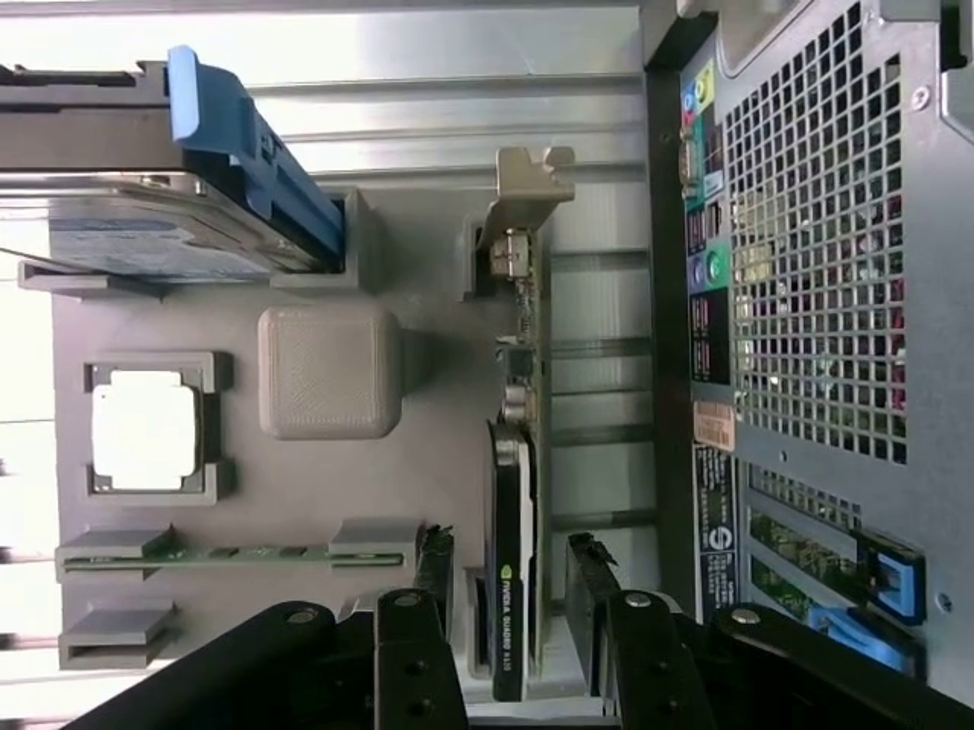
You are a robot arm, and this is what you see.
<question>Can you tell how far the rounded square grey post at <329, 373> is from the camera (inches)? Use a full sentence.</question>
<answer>From where the picture was taken, the rounded square grey post at <329, 373> is about 4.9 inches away.</answer>
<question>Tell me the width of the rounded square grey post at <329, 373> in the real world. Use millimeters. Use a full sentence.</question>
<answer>The rounded square grey post at <329, 373> is approximately 30 millimeters in width.</answer>
